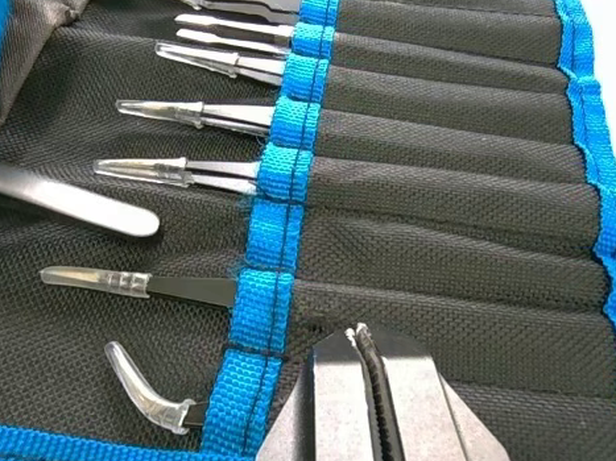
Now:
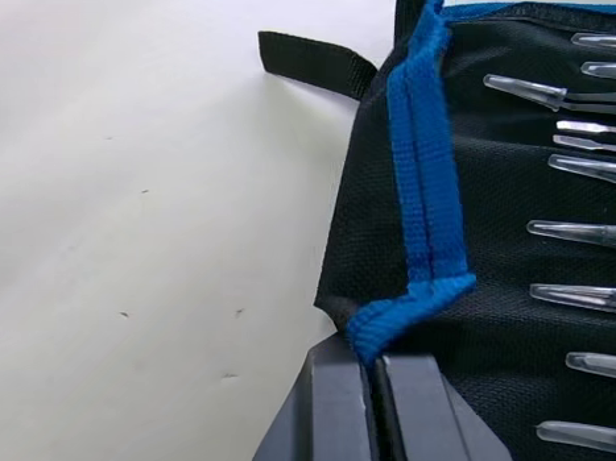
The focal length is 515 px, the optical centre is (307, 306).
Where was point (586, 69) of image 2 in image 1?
out of view
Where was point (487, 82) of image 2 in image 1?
out of view
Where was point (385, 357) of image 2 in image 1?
on the gripper
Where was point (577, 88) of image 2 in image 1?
out of view
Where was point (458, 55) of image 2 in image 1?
out of view
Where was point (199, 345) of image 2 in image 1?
out of view
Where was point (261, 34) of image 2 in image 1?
out of view
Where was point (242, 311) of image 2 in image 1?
out of view
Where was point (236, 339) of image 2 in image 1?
out of view
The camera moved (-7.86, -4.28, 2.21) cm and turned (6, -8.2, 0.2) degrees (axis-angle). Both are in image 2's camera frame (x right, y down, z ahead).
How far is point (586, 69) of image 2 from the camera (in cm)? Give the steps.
In image 1: out of view, so can't triangulate
Depth ≈ 15.5 cm
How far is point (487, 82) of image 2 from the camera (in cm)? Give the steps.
In image 1: out of view, so can't triangulate
Depth ≈ 15.6 cm
